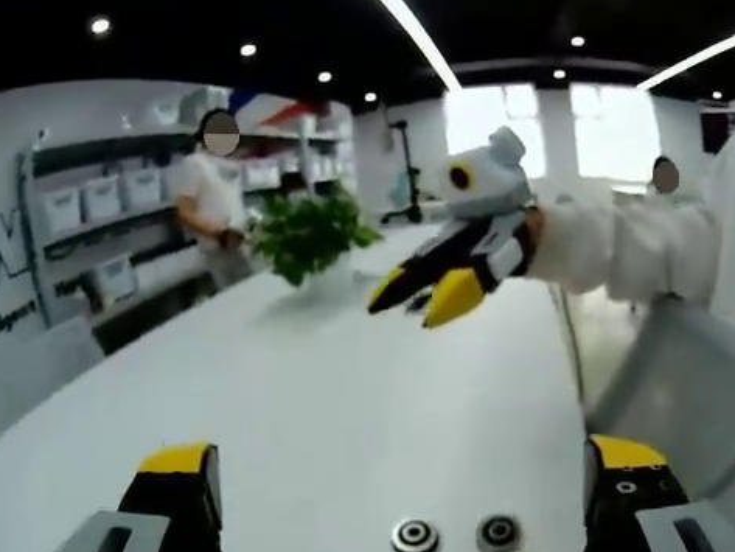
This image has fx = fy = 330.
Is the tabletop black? No, it's white.
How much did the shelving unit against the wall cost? The photo can't tell us what the shelving cost.
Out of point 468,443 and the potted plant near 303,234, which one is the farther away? potted plant near 303,234
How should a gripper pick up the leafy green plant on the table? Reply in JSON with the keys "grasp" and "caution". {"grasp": "Hold it low down by its container rather than by the leaves", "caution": "Lift slowly and keep it upright so the leaves aren't crushed and nothing spills"}
